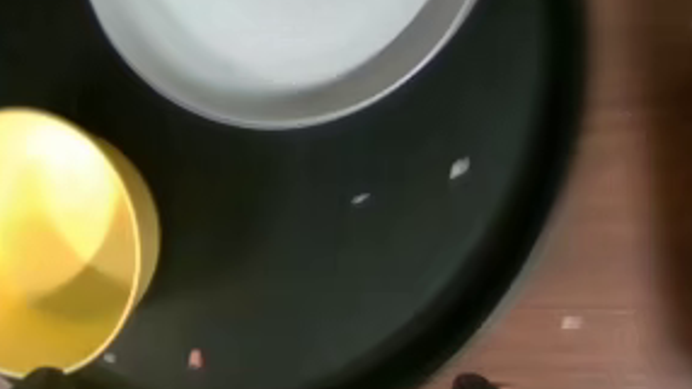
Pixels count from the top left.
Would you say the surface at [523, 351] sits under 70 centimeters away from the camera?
yes
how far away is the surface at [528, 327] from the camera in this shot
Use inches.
about 13.8 inches
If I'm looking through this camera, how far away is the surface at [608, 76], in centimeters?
about 33.4 centimeters
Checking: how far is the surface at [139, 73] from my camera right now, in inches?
about 13.9 inches
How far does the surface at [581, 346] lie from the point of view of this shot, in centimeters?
about 34.7 centimeters
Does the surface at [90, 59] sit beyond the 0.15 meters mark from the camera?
yes
